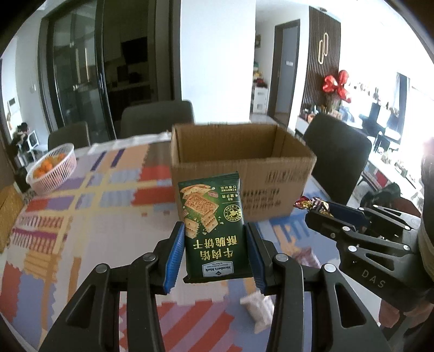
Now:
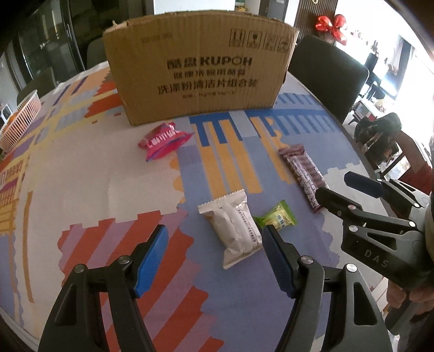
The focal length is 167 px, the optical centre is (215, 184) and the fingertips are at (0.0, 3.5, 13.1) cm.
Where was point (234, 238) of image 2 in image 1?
[262, 317]
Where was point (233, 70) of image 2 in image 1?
[265, 198]
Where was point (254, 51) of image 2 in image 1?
[281, 183]
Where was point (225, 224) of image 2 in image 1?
[257, 310]
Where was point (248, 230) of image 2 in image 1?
[270, 311]
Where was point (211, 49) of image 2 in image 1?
[252, 186]
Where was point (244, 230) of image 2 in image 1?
[268, 312]
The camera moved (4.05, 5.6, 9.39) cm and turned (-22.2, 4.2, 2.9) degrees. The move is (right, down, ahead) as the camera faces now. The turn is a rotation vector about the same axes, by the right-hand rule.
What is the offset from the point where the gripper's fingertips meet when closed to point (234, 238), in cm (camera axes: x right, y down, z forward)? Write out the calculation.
Match in image 1: (262, 317)
Lens distortion: too large to triangulate
Depth ~ 13.0 cm
Right of the camera ~ 1.6 cm
Down from the camera ~ 4.4 cm
From the fingertips = (right, down, depth) - fingertips = (1.6, 4.4, 13.0) - (0.0, 3.5, 13.1) = (1.6, 0.9, -0.1) cm
Between the fingers? yes
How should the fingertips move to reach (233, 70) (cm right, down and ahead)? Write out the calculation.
Match in image 1: (265, 198)
Lens distortion: too large to triangulate
Depth ~ 17.3 cm
Right of the camera ~ 2.3 cm
Down from the camera ~ -14.2 cm
From the fingertips = (right, down, depth) - fingertips = (2.3, -14.2, 17.3) - (0.0, 3.5, 13.1) = (2.3, -17.7, 4.2) cm
Between the fingers? no
